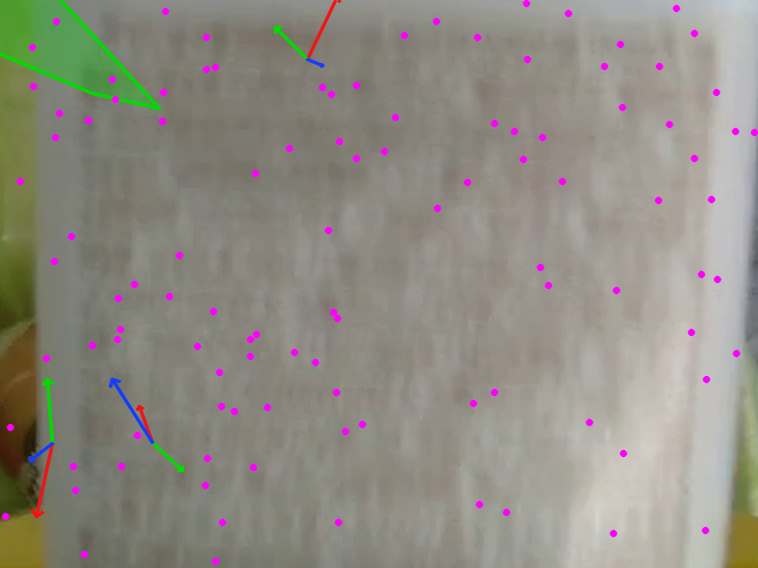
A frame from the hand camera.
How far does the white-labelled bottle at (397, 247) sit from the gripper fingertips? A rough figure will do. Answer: 5 centimetres in a straight line.
